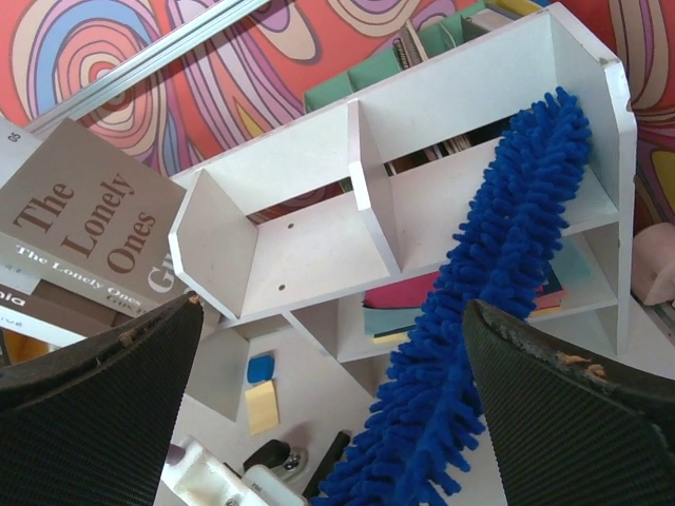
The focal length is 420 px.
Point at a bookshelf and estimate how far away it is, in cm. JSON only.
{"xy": [303, 266], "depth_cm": 46.0}
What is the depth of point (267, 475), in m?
0.191
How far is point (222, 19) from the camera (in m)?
0.586
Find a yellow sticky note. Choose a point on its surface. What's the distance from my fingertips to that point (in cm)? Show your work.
Where the fingertips would meet: at (332, 306), depth ≈ 14.9 cm
Yellow sticky note: at (261, 397), depth ≈ 67.8 cm
Ahead = object depth − fingertip depth = 67.8 − 14.9 = 52.9 cm
Right of the fingertips ≈ -12.1 cm
Down from the fingertips ≈ 21.1 cm
Distance = √(ahead² + right² + down²) = √(52.9² + (-12.1)² + 21.1²) = 58.2 cm
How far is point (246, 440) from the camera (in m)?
0.651
